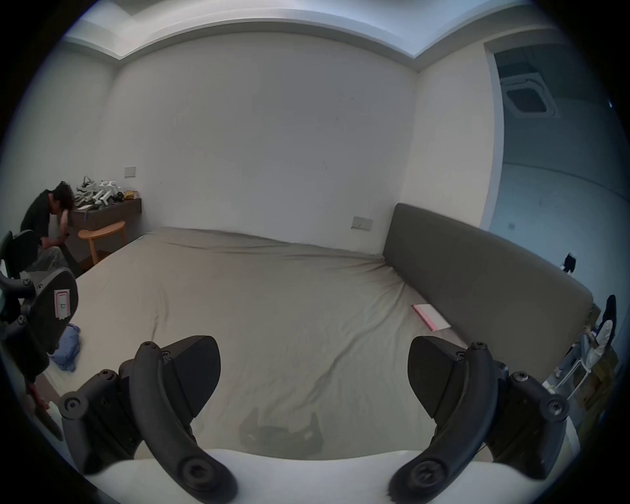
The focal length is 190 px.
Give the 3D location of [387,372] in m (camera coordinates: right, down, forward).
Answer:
(0.240, 0.398, 0.502)

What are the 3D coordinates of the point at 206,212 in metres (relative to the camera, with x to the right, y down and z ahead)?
(-0.870, -0.320, 1.313)

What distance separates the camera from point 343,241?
1.54 meters

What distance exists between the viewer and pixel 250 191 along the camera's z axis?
1.31m

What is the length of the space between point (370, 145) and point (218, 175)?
47.61 inches

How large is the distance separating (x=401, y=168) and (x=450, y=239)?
82.5cm

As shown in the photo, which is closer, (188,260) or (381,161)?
(188,260)

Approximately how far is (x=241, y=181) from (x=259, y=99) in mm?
667

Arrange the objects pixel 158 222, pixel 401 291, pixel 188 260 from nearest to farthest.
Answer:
1. pixel 188 260
2. pixel 401 291
3. pixel 158 222

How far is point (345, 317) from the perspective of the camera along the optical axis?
0.75 meters

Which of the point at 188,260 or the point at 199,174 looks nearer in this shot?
the point at 188,260

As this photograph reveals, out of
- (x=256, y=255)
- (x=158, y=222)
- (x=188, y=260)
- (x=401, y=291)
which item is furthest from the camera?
(x=158, y=222)

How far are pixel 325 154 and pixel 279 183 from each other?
416 mm

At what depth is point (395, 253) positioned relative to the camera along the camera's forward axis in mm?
1364

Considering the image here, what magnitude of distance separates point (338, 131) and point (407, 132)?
619 mm

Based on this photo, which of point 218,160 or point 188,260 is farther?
point 218,160

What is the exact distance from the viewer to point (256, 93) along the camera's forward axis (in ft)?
3.34

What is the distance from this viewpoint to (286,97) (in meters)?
1.07

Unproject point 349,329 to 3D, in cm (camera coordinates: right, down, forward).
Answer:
(13.8, 30.5, 68.9)

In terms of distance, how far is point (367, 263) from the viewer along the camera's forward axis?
54.39 inches

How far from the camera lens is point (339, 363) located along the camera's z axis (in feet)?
1.73

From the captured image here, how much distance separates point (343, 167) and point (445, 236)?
881 millimetres

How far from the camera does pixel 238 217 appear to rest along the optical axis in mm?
1367
